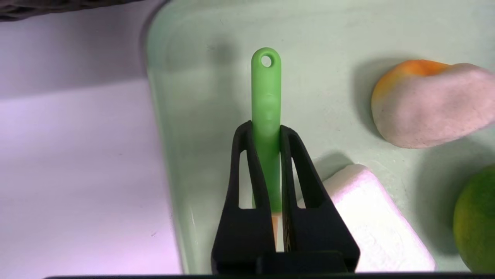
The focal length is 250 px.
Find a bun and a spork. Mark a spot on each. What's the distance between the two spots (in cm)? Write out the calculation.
Bun: at (429, 102), depth: about 12.9 cm
Spork: at (266, 89), depth: about 13.8 cm
Offset in the image plane: about 8.5 cm
Depth offset = 13.8 - 12.9 = 0.9 cm
Straight-line distance = sqrt(offset in the image plane^2 + depth offset^2) = sqrt(8.5^2 + 0.9^2) = 8.5 cm
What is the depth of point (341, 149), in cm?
17.1
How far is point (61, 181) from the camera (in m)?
0.17
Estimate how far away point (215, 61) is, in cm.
16.3
